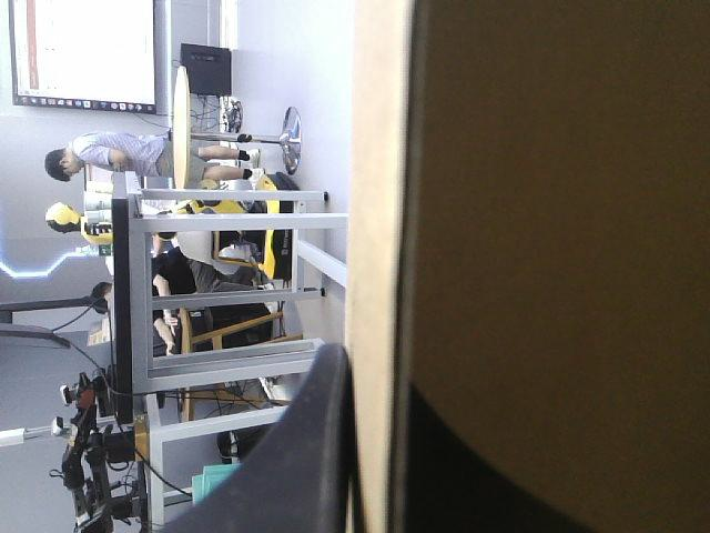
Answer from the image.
> Give me the depth of pixel column 145, row 29. Answer in a sentence.
That's 501 cm.
> If you measured from the camera, would pixel column 313, row 378 or pixel column 93, row 434 be closer? Answer in a sentence.
It's pixel column 313, row 378.
> Is pixel column 416, row 468 in excess of 10 cm from the lens? (Y/N)
N
> From where this photo was taken, how far away is pixel column 423, row 501? Tell me briefly.
6 cm.
> Quick one: depth of pixel column 322, row 470? Answer in a sentence.
The depth is 7 cm.
> Pixel column 424, row 401 — depth? Answer in a sentence.
It's 9 cm away.
